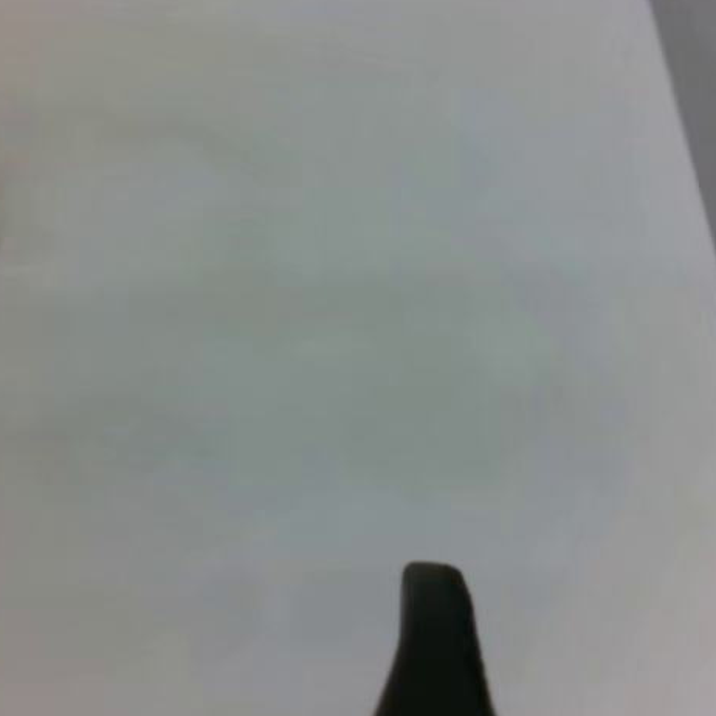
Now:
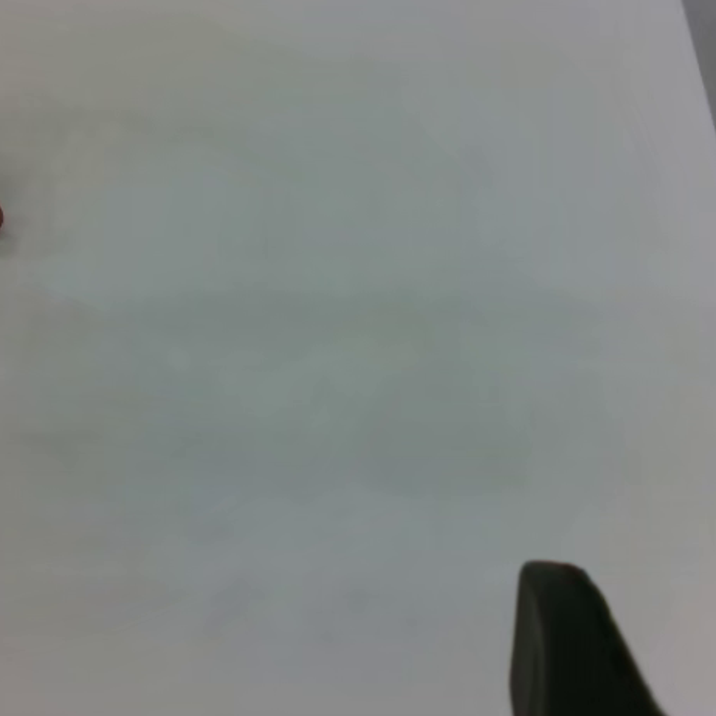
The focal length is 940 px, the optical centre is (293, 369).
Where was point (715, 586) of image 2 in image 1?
[687, 555]
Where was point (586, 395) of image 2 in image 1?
[560, 375]
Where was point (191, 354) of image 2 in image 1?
[175, 348]
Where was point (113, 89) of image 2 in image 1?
[88, 87]
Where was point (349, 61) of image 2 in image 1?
[320, 51]
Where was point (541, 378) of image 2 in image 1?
[516, 360]
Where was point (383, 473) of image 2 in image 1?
[366, 458]
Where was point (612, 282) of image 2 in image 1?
[583, 263]
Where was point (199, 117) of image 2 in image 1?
[174, 112]
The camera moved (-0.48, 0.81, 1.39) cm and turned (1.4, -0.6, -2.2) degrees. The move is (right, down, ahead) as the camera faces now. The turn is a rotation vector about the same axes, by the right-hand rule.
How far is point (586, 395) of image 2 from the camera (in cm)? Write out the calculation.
In image 1: (560, 375)
Lens distortion: small
Corrected for the turn = (560, 375) rotated by (-1.4, 0.6, 2.2) degrees = (570, 408)
Disparity in x = 570 - 586 = -16 px
Pixels from centre = 570 - 293 = 277 px
Depth = (focal length * move right - pixels from centre * move ahead) / disparity = (940 * (-0.48) - 277 * 1.39) / (-16) = (-451.2 - 385.03) / (-16) = -836.23 / (-16) = 52.3 cm
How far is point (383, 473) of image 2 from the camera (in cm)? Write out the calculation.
In image 1: (366, 458)
Lens distortion: small
Corrected for the turn = (366, 458) rotated by (-1.4, 0.6, 2.2) degrees = (372, 484)
Disparity in x = 372 - 383 = -11 px
Pixels from centre = 372 - 293 = 79 px
Depth = (focal length * move right - pixels from centre * move ahead) / disparity = (940 * (-0.48) - 79 * 1.39) / (-11) = (-451.2 - 109.81) / (-11) = -561.01 / (-11) = 51.0 cm
